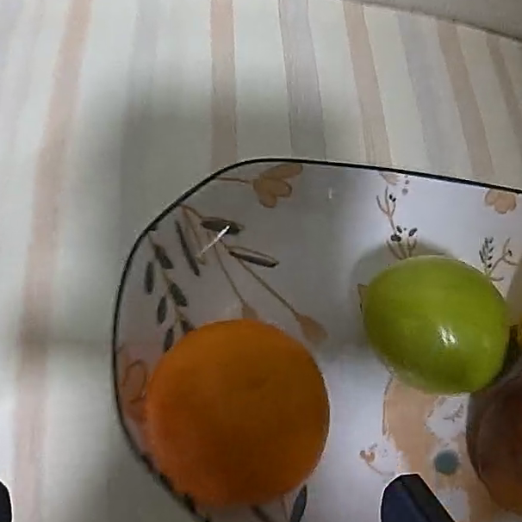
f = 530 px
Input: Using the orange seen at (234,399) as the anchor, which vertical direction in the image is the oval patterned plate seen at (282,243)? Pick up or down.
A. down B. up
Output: B.
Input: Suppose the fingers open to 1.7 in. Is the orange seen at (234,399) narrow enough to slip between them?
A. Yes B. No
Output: B.
